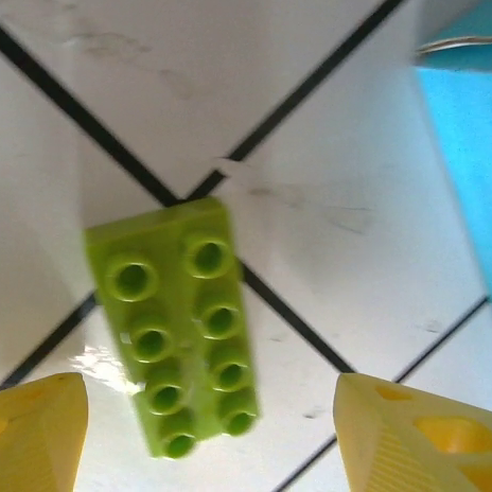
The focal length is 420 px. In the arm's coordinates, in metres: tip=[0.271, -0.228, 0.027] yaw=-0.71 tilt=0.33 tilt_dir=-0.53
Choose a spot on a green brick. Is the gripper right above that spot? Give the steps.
Green brick: pixel (178, 338)
Going straight down, the gripper lands at: (194, 362)
Gap right in the image: about -0.004 m
Gap up in the image: about 0.008 m
Image right, in the arm's axes = (cos(yaw), sin(yaw)) = (cos(-0.71), sin(-0.71)) = (0.758, -0.652)
Image up, in the arm's axes = (-sin(yaw), cos(yaw)) = (0.652, 0.758)
Move = gap right * image right + gap up * image up = -0.004 * (0.758, -0.652) + 0.008 * (0.652, 0.758) = (0.002, 0.009) m
Goal = tip + move = (0.271, -0.228) + (0.002, 0.009) = (0.273, -0.219) m
Length of the move = sqrt(0.002^2 + 0.009^2) = 0.009 m
Lined up (within 0.02 m)? 0.009 < 0.02, so yes
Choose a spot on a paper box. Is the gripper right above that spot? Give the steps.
Paper box: pixel (486, 216)
Going straight down, the gripper lands at: (194, 362)
Gap right in the image: about 0.081 m
Gap up in the image: about 0.030 m
Image right, in the arm's axes = (cos(yaw), sin(yaw)) = (cos(-0.71), sin(-0.71)) = (0.758, -0.652)
Image up, in the arm's axes = (-sin(yaw), cos(yaw)) = (0.652, 0.758)
Move = gap right * image right + gap up * image up = 0.081 * (0.758, -0.652) + 0.030 * (0.652, 0.758) = (0.081, -0.030) m
Goal = tip + move = (0.271, -0.228) + (0.081, -0.030) = (0.352, -0.258) m
Length of the move = sqrt(0.081^2 + (-0.030)^2) = 0.086 m
Lined up (within 0.02 m)? 0.086 >= 0.02, so no
